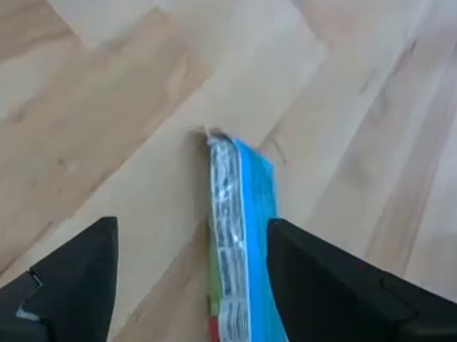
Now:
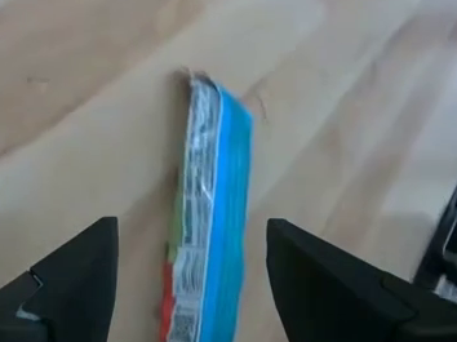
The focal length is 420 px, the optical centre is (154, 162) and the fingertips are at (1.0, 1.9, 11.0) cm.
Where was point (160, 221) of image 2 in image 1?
[199, 276]
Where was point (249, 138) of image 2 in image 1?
[272, 183]
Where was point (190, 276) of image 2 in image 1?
[235, 327]
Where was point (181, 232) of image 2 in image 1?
[220, 284]
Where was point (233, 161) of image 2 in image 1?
[259, 208]
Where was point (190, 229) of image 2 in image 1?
[228, 279]
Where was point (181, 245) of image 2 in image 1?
[222, 297]
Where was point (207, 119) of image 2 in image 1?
[228, 172]
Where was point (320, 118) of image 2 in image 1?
[340, 152]
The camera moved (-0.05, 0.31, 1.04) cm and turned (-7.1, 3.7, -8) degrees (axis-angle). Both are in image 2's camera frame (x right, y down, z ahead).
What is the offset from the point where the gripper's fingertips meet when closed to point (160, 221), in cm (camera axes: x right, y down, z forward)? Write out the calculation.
Same point in image 1: (199, 276)
Lens distortion: small
Corrected for the turn = (199, 276) rotated by (7.1, -3.7, 8) degrees = (159, 225)
Shift in y = 225 - 221 = 4 px, too small to triangulate
Depth ≈ 17.4 cm
Right of the camera = (x - centre x) * depth / focal length = (160 - 154) * 17.4 / 420 = 0.2 cm
Down from the camera = (y - centre y) * depth / focal length = (221 - 162) * 17.4 / 420 = 2.4 cm
Offset = (right, down, depth) - fingertips = (0.2, 2.4, 17.4) - (1.0, 1.9, 11.0) = (-0.8, 0.5, 6.4) cm
Between the fingers? no
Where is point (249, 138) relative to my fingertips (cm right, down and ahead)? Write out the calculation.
Same point in image 1: (272, 183)
Lens distortion: small
Corrected for the turn = (272, 183) rotated by (7.1, -3.7, 8) degrees = (243, 145)
Shift in y = 145 - 138 = 7 px, too small to triangulate
Depth ≈ 17.8 cm
Right of the camera = (x - centre x) * depth / focal length = (249 - 154) * 17.8 / 420 = 4.0 cm
Down from the camera = (y - centre y) * depth / focal length = (138 - 162) * 17.8 / 420 = -1.0 cm
Offset = (right, down, depth) - fingertips = (4.0, -1.0, 17.8) - (1.0, 1.9, 11.0) = (3.0, -2.9, 6.8) cm
Between the fingers? no
